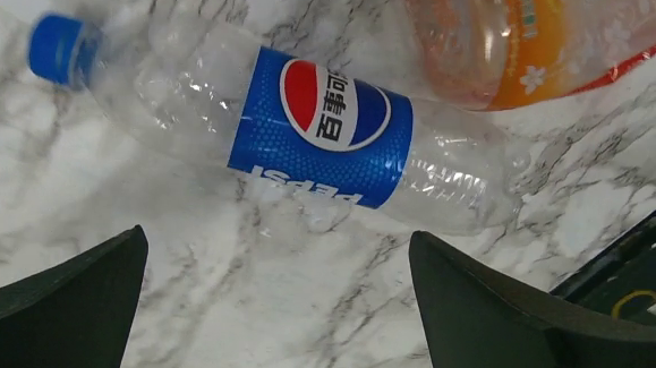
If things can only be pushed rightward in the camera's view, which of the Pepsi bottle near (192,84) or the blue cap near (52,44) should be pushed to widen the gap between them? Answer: The Pepsi bottle
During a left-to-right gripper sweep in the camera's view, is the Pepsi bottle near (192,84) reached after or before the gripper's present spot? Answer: Before
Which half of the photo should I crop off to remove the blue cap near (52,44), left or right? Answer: Left
